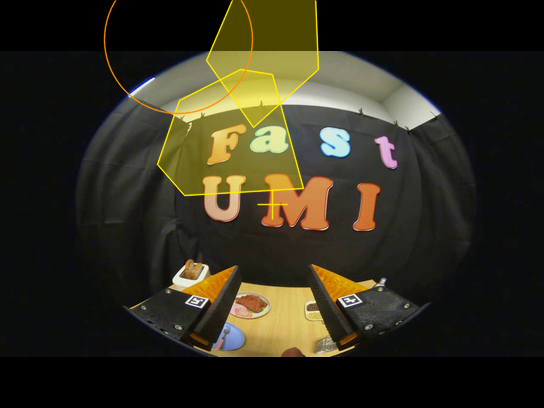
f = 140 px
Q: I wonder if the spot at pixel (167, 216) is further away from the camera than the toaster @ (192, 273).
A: Yep
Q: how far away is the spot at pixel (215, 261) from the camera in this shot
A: Approx. 29.9 in
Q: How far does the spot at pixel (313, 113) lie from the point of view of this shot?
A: Approx. 22.6 in
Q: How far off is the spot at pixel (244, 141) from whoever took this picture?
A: Approx. 25.4 in
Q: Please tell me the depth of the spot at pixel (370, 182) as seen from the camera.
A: Approx. 22.3 in
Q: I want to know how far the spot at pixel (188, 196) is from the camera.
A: Approx. 29.8 in
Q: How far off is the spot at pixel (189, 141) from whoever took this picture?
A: Approx. 28.3 in
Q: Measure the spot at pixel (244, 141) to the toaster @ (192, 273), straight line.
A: Approx. 28.9 in
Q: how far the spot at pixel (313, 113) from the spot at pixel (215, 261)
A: Approx. 45.5 in
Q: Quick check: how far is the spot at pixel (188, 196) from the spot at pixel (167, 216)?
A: Approx. 9.3 in
